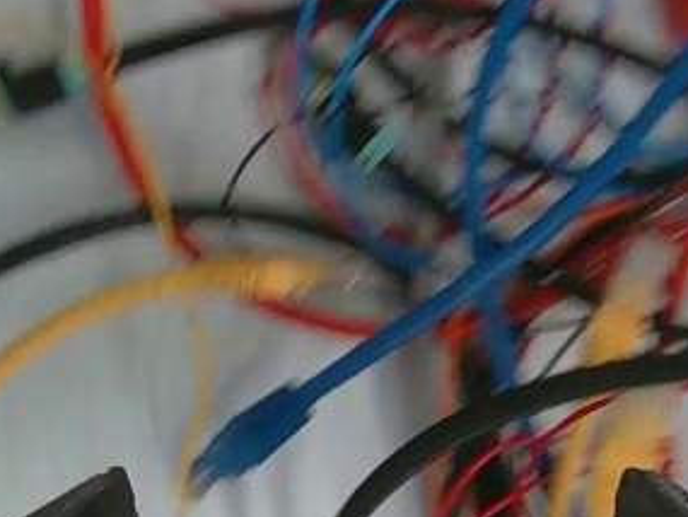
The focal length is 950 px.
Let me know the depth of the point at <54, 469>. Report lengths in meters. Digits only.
0.250
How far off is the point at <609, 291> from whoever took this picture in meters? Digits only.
0.243
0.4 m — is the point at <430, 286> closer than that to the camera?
Yes.
